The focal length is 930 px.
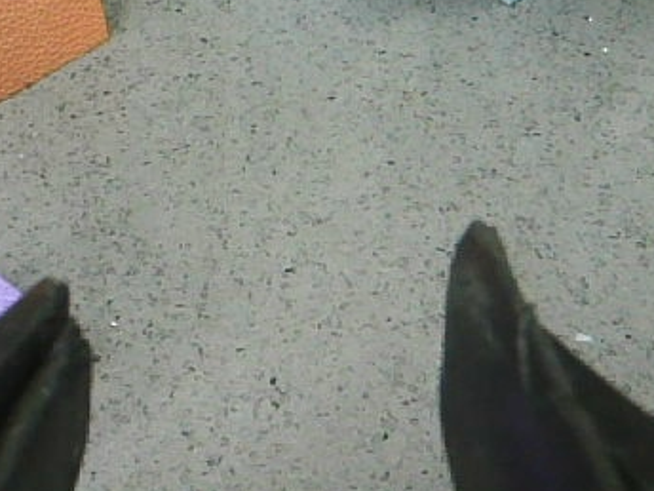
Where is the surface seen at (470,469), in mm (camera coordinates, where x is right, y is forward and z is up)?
(16, 110, -25)

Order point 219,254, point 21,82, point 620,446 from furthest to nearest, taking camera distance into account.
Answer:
point 21,82, point 219,254, point 620,446

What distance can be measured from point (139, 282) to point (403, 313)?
94 millimetres

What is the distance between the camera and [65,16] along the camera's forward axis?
14.52 inches

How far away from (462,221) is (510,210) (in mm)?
19

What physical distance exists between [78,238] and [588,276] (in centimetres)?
18.4

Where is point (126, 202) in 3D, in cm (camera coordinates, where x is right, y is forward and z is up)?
(-7.6, 35.2, 1.6)

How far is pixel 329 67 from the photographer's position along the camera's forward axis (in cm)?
38.8

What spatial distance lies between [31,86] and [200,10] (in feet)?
0.27

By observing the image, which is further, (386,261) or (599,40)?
(599,40)

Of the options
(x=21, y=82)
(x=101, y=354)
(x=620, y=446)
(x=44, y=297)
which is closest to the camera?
(x=620, y=446)

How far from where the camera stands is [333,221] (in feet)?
1.14

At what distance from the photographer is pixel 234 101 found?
378 mm

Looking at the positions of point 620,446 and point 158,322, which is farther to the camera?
point 158,322

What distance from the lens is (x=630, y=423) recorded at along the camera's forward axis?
8.7 cm

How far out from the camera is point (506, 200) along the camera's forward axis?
0.35 m

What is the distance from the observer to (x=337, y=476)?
0.30 metres

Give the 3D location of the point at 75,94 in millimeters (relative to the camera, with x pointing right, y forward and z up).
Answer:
(-105, 380, 63)

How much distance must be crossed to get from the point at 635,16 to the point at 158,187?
218 mm

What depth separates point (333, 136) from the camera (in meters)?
0.37

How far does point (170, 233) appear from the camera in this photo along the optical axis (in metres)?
0.34

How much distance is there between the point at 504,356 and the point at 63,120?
0.31m

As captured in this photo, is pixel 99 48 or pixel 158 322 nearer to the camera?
pixel 158 322
